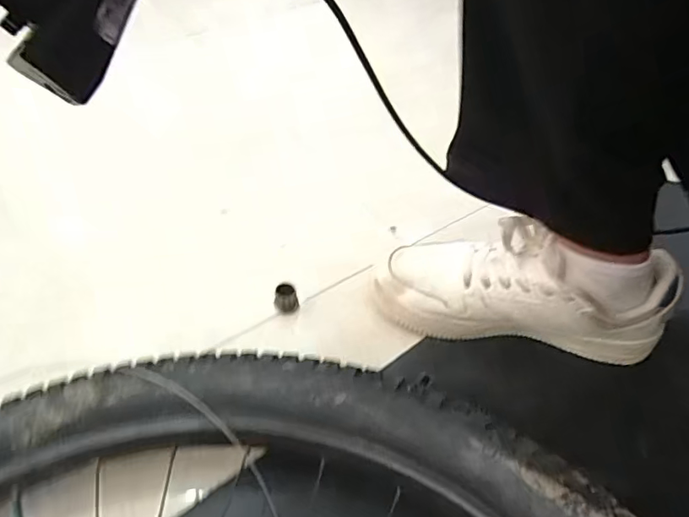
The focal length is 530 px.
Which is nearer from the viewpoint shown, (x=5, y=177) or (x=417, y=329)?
(x=417, y=329)

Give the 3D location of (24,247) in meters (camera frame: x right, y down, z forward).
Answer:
(-0.434, -0.014, 0.727)

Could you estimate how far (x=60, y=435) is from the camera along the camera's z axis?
0.401 metres

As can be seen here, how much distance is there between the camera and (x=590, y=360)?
0.523m

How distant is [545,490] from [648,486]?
0.159m

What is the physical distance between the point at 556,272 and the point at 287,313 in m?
0.262

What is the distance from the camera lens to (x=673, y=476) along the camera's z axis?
1.430ft

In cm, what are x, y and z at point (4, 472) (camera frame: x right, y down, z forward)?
(-24.6, 15.5, 38.8)

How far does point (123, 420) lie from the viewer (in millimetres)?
407

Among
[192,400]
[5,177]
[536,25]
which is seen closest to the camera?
[536,25]

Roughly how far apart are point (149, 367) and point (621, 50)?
42.9 centimetres

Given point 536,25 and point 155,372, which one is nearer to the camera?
point 536,25

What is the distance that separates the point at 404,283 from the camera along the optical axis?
518 millimetres

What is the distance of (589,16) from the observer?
36.5 centimetres

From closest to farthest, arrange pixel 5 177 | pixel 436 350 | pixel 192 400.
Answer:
pixel 192 400 < pixel 436 350 < pixel 5 177

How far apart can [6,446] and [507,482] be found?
0.358 metres

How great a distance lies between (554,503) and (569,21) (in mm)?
317

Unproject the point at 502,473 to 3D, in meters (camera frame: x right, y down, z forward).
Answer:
(0.103, 0.139, 0.346)

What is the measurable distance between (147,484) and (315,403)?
0.159 meters

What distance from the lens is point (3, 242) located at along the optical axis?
2.323 feet

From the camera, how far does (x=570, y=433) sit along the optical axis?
464 millimetres

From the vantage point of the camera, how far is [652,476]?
438 millimetres
